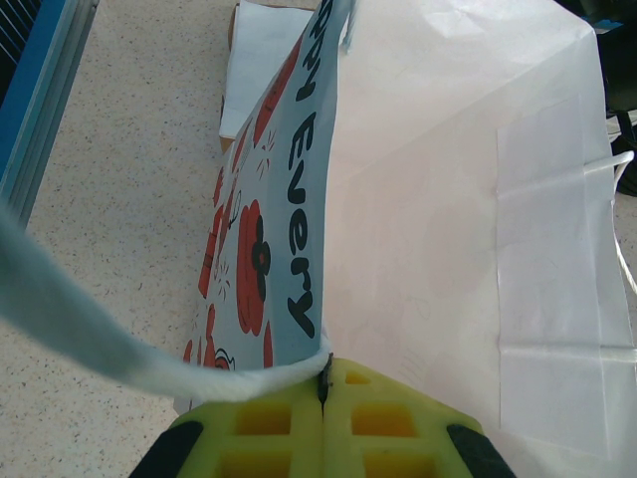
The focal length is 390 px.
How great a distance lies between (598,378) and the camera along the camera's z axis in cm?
14.5

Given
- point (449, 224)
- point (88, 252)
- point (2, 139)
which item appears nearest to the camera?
point (449, 224)

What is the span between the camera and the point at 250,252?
13.3 centimetres

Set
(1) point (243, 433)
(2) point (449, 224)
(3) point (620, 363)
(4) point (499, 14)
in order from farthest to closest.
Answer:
(2) point (449, 224), (4) point (499, 14), (3) point (620, 363), (1) point (243, 433)

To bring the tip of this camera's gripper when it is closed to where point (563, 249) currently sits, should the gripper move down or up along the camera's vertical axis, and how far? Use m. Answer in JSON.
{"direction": "up", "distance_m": 0.030}

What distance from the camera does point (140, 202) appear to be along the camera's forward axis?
43.9cm

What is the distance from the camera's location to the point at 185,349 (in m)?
0.386

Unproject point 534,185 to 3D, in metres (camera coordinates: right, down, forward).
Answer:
(0.102, -0.025, 0.181)

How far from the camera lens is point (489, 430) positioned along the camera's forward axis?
0.571 ft

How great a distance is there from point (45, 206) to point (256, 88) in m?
0.269

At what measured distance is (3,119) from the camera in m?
0.465

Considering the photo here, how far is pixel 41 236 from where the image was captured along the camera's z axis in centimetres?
41.3

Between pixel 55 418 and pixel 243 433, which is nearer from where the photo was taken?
pixel 243 433

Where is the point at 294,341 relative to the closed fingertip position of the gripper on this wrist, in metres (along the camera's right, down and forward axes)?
(-0.007, -0.010, 0.000)

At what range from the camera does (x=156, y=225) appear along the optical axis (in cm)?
43.1

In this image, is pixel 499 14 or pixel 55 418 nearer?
pixel 499 14

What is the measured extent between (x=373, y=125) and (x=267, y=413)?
20.0cm

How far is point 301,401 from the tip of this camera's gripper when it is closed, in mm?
24

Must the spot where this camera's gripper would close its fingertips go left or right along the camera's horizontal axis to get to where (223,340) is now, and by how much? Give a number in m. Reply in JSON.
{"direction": "left", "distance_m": 0.039}

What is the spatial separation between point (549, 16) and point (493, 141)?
5.9 cm

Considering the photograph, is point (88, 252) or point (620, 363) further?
point (88, 252)

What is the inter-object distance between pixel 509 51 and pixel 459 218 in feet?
0.282

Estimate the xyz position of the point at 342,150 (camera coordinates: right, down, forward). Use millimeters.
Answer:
(16, -57, 252)

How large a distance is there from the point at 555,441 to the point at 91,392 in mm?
383

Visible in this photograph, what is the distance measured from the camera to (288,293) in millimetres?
100

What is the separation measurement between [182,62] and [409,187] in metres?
0.417

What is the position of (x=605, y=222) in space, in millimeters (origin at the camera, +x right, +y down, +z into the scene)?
(115, -6, 153)
